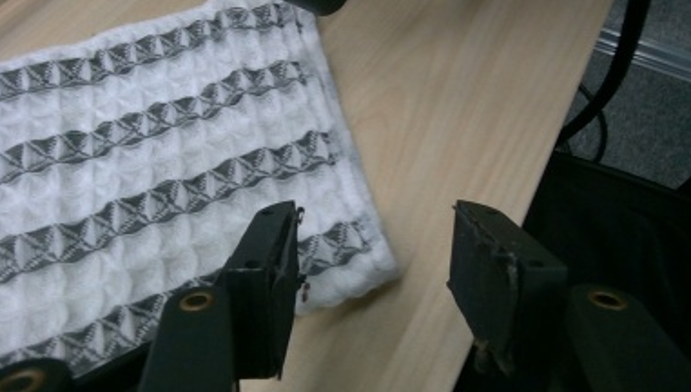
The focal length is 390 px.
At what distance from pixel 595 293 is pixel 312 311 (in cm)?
7.4

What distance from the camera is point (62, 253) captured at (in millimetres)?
119

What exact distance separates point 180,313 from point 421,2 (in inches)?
6.53

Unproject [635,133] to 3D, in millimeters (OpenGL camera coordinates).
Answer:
(587, 127, -794)

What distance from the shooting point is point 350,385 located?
0.11 m

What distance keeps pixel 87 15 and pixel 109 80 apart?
0.04 m

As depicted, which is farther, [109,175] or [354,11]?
[354,11]

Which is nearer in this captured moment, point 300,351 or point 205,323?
point 205,323

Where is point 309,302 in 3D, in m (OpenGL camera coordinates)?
(-0.011, -0.031, -0.114)

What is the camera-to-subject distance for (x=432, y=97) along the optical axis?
154 mm

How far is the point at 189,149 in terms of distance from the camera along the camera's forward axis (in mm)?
136

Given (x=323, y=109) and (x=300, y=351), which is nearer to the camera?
(x=300, y=351)

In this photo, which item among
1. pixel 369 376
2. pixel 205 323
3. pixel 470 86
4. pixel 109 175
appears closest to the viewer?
pixel 205 323

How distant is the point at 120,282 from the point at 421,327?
91 mm

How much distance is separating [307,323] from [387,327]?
0.02 meters

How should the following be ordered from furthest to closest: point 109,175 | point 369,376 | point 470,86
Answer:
point 470,86 → point 109,175 → point 369,376

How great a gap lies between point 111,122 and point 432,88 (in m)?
0.12

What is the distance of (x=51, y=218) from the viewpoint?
0.12 meters

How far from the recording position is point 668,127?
79.8 centimetres

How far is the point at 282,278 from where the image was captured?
7.8 centimetres

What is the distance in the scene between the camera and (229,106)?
0.14 metres

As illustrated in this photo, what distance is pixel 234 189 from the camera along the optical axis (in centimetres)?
12.9

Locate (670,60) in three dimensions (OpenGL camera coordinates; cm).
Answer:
(71.4, 29.7, -86.7)
